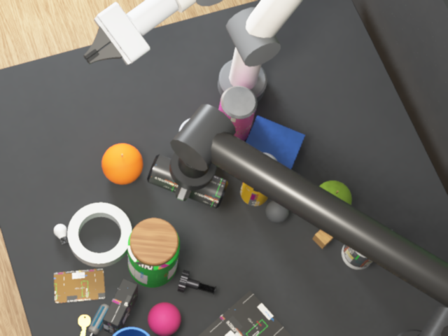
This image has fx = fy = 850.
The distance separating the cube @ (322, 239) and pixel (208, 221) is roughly 0.21 meters.
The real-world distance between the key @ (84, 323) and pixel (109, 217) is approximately 0.20 meters.
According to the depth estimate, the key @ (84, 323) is 1.45 meters from the camera.
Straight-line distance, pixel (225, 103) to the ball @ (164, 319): 0.39 meters.
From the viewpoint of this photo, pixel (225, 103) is 1.51 meters away.
